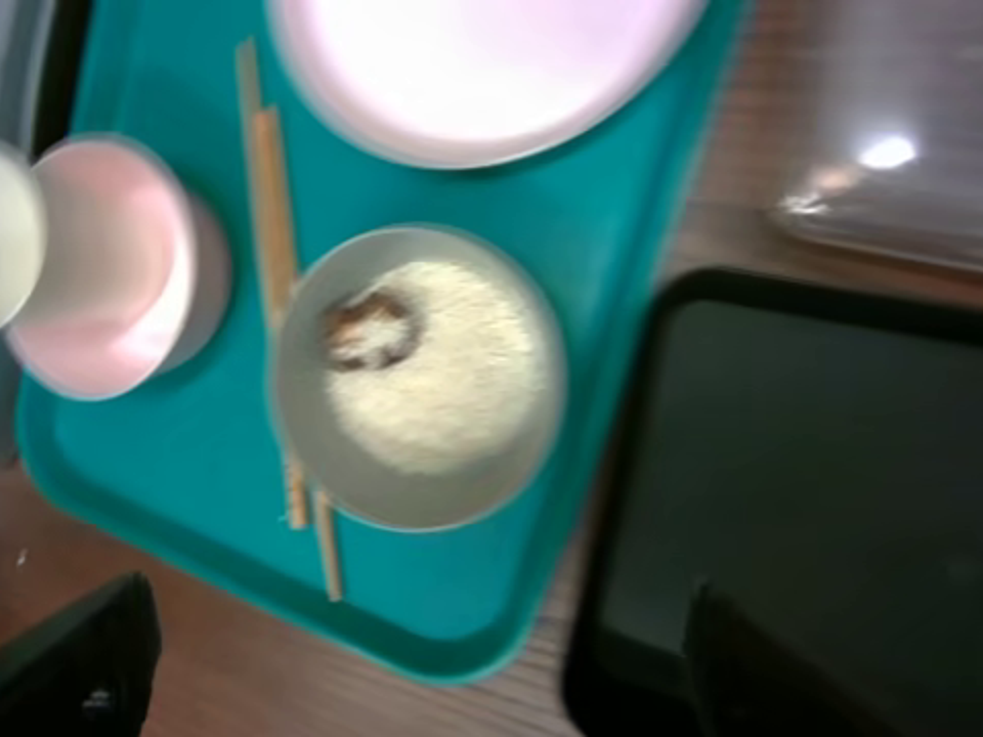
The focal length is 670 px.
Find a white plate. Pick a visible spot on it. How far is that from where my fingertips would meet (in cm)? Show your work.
Where the fingertips would meet: pixel (416, 609), depth ≈ 9.5 cm
White plate: pixel (457, 82), depth ≈ 28.7 cm
Ahead = object depth - fingertip depth = 28.7 - 9.5 = 19.2 cm
Right of the fingertips ≈ 1.7 cm
Down from the fingertips ≈ -15.7 cm
Distance = √(ahead² + right² + down²) = √(19.2² + 1.7² + (-15.7)²) = 24.9 cm
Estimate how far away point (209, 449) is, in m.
0.347
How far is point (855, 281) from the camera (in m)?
0.249
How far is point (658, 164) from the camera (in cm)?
26.5
